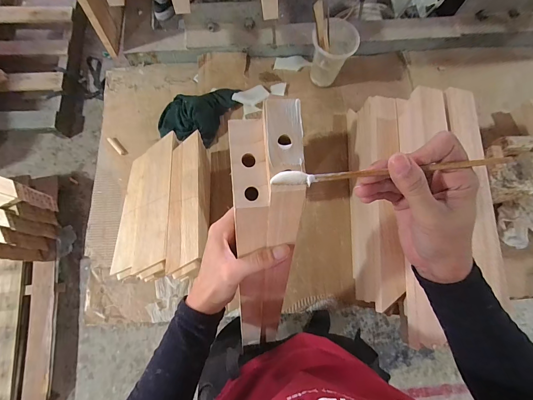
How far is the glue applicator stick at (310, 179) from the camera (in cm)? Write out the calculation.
Opposite edges: (270, 179), (506, 162)
Physical size ≈ 18.9 cm
Size in pixels = √((506 − 270)² + (179 − 162)²) = 237 px
Focal length ≈ 290 px
Distance = focal length × physical size ÷ size in pixels = 290 × 18.9 ÷ 237 = 23.1 cm
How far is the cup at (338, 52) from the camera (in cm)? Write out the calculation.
Opposite edges: (330, 17), (329, 86)
Physical size ≈ 18.1 cm
Size in pixels = √((330 − 329)² + (86 − 17)²) = 69 px
Distance = focal length × physical size ÷ size in pixels = 290 × 18.1 ÷ 69 = 76.1 cm
